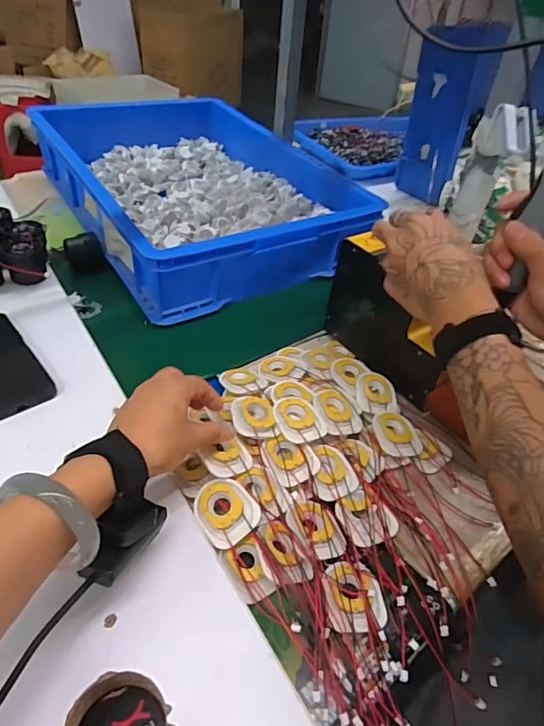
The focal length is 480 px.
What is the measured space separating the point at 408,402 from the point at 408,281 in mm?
178

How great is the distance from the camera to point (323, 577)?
0.397 m

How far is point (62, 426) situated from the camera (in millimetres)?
474

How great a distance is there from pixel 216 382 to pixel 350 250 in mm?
225

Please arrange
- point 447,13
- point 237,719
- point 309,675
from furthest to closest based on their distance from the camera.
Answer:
1. point 447,13
2. point 309,675
3. point 237,719

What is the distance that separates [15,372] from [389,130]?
1.138 m

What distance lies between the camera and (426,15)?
204.3cm

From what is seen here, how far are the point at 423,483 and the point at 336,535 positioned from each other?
4.43 inches

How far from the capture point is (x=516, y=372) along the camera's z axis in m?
0.383

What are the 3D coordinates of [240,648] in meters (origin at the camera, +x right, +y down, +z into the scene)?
(-0.022, 0.202, 0.342)

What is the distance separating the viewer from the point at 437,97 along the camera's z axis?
0.914m

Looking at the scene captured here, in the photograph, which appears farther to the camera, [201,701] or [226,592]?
[226,592]

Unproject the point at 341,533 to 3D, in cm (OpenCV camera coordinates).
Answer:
(6.2, 15.3, 43.5)

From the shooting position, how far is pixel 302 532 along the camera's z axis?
0.417 metres

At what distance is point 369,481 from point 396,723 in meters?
0.194

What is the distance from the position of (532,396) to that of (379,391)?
215mm

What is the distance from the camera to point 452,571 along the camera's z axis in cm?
42.4

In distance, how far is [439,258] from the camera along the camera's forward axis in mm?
436

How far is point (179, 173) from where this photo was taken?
101.3 cm

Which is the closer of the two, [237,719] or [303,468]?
[237,719]

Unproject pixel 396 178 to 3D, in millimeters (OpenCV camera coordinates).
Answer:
(269, -397, 1044)

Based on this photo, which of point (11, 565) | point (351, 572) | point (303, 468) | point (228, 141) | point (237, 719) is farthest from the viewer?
point (228, 141)

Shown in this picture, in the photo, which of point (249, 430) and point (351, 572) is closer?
point (351, 572)
